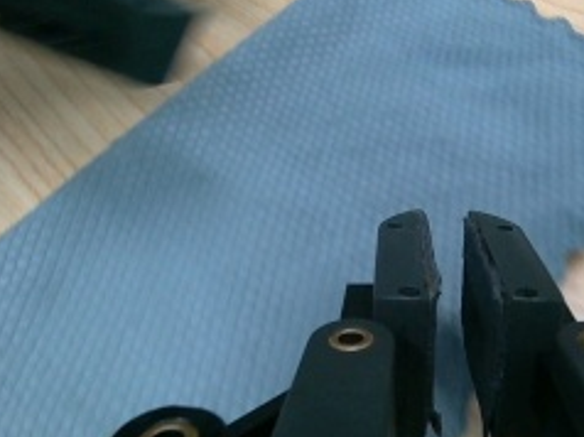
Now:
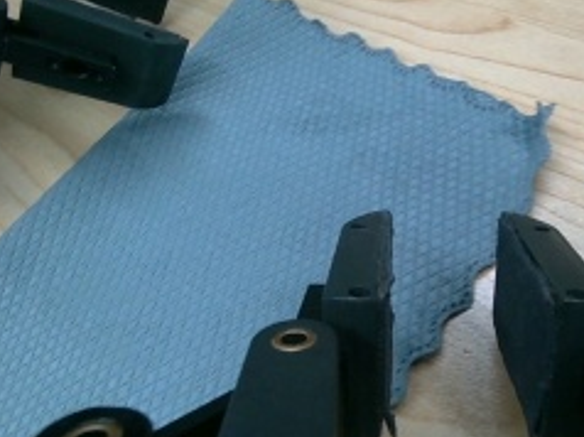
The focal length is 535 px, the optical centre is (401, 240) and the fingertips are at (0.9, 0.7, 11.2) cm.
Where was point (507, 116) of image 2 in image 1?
out of view
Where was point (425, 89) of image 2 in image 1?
[563, 41]
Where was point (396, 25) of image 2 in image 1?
out of view
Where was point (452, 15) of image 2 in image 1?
out of view
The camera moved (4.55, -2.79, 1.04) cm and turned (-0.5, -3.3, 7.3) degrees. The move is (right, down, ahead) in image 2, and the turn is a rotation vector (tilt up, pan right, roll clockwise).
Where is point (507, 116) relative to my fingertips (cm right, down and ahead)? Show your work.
Match in image 1: out of view, so can't triangulate
Depth ≈ 14.6 cm
Right of the camera = (x − centre x) × depth ÷ focal length = (507 − 401) × 14.6 ÷ 535 = 2.9 cm
Down from the camera = (y − centre y) × depth ÷ focal length = (116 − 240) × 14.6 ÷ 535 = -3.4 cm
Offset = (right, down, depth) − fingertips = (2.9, -3.4, 14.6) − (0.9, 0.7, 11.2) = (2.0, -4.1, 3.4) cm
Between the fingers? no
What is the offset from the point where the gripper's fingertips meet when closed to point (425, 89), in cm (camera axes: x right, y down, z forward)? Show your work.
Match in image 1: (563, 41)
Lens distortion: small
Without the rotation = (563, 41) rotated by (0.5, 3.3, -7.3) degrees = (570, 11)
Shift in x = 570 − 425 = 145 px
Pixels from centre = 570 − 401 = 169 px
Depth = (focal length × move right − pixels from centre × move ahead) ÷ shift = (535 × 4.55 − 169 × 1.04) ÷ 145 = (2434.25 − 175.76) ÷ 145 = 2258.49 ÷ 145 = 15.6 cm
Right of the camera = (x − centre x) × depth ÷ focal length = (425 − 401) × 15.6 ÷ 535 = 0.7 cm
Down from the camera = (y − centre y) × depth ÷ focal length = (89 − 240) × 15.6 ÷ 535 = -4.4 cm
Offset = (right, down, depth) − fingertips = (0.7, -4.4, 15.6) − (0.9, 0.7, 11.2) = (-0.2, -5.1, 4.4) cm
Between the fingers? no
